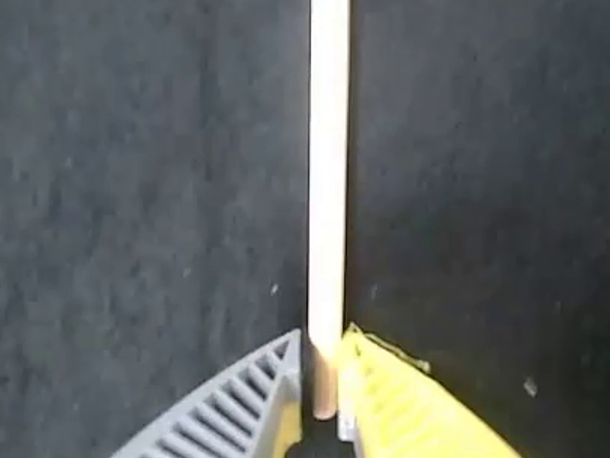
<question>camera to point (341,233) distance pls
Roughly is fine.</question>
<answer>141 mm</answer>
<question>camera to point (190,182) distance pls
Roughly is fine.</question>
<answer>143 mm</answer>
<question>camera to the held chopstick located at (329,119) distance pls
Roughly is fine.</question>
<answer>136 mm</answer>
<question>camera to point (323,289) distance pls
Roughly is fine.</question>
<answer>143 mm</answer>
<question>camera to point (535,325) distance pls
Roughly is fine.</question>
<answer>142 mm</answer>
